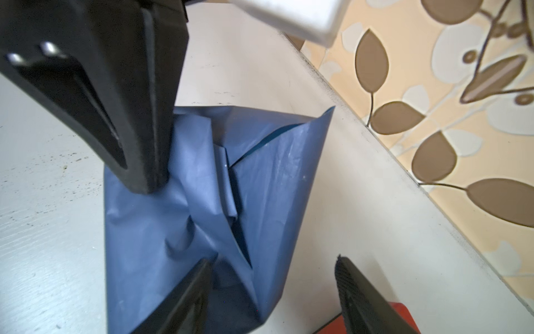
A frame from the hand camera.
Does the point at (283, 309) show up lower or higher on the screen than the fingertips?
Lower
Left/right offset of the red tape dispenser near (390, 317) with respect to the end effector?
Right by 0.037 metres
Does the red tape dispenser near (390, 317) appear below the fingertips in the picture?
Yes
